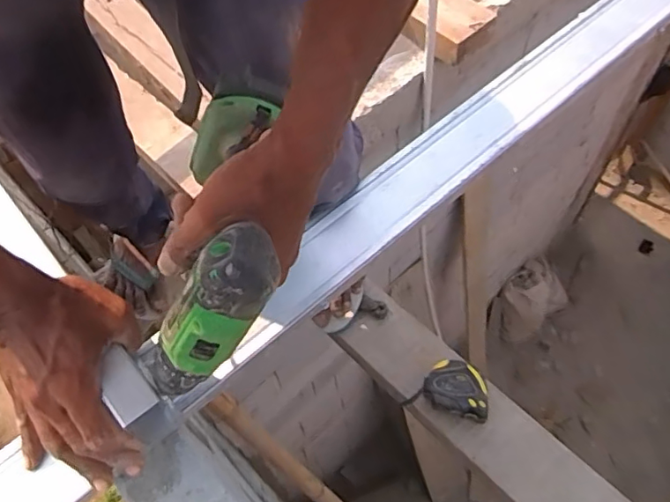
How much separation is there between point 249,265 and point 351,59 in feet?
0.411

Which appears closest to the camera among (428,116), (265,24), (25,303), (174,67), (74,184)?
(25,303)

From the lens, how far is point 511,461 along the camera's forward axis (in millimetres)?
792

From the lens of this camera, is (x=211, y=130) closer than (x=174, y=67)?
Yes

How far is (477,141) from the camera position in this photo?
2.050 ft

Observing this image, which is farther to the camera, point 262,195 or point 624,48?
point 624,48

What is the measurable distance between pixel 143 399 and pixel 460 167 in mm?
390

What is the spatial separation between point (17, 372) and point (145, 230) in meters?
0.608

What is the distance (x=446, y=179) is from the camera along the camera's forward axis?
59.9 centimetres

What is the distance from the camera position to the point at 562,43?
696mm

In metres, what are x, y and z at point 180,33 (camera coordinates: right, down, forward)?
(-0.132, -0.185, 0.481)

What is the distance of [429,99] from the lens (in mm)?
1424

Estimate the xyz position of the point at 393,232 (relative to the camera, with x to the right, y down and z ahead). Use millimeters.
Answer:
(60, -19, 573)

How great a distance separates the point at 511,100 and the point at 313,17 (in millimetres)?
405

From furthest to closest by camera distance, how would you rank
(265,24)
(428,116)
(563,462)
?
(428,116) > (563,462) > (265,24)

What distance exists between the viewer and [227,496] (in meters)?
0.488

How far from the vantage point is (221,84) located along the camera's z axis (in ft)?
1.398

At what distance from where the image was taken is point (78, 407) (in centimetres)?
40.8

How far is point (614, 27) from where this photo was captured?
0.704 meters

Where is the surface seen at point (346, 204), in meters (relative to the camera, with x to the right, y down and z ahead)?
(0.012, -0.048, 0.591)

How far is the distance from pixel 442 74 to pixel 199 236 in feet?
4.107

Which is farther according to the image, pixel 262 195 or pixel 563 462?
pixel 563 462

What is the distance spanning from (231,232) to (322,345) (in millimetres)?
1770
